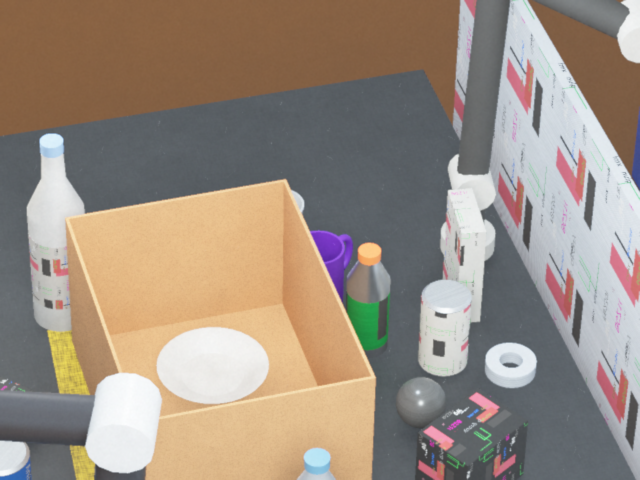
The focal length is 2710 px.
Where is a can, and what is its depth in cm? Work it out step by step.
Location: (444, 327)
Endpoints: (441, 375), (447, 280)
Size in pixels = √((447 - 441)² + (375 - 280)²) = 95 px
True size ≈ 13.3 cm
Depth = focal length × true size / size in pixels = 2710 × 13.3 / 95 = 379.4 cm
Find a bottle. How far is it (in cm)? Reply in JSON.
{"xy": [369, 300], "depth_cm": 360.3}
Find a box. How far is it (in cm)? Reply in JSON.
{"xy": [465, 245], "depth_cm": 363.6}
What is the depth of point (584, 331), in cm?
380.1
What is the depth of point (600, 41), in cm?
548.6
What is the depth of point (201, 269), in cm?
366.4
